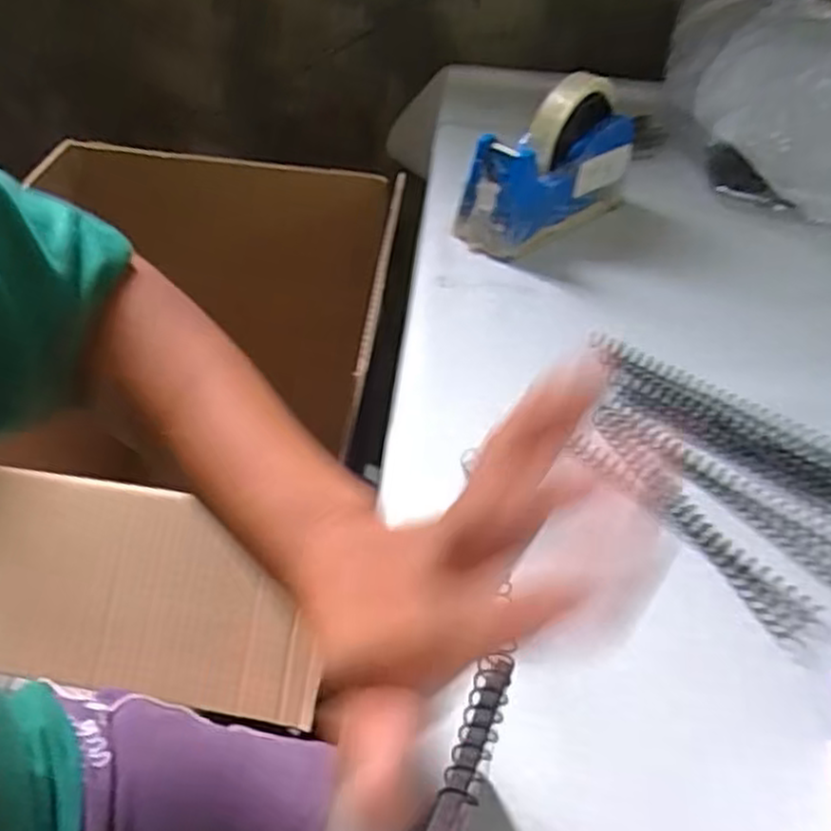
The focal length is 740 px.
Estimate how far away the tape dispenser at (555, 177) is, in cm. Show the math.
Endpoints: (458, 239), (630, 117)
True size ~ 17.2 cm
Size in the image = sqrt((630 - 458)**2 + (239 - 117)**2) = 211 px
Depth = focal length * true size / size in the image = 740 * 17.2 / 211 = 60.3 cm
